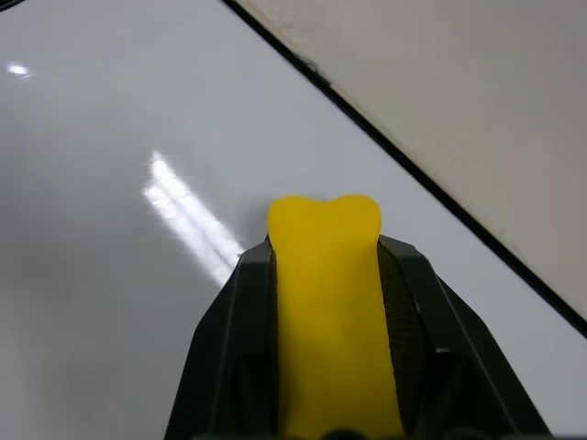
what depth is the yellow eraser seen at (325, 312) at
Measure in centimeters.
8.5 cm
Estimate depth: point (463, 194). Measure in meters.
0.128 m
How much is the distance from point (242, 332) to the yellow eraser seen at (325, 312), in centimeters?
2.7 cm
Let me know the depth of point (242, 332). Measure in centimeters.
6.4 cm
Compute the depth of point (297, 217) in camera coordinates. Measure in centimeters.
9.7 cm
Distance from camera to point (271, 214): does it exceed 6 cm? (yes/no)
yes
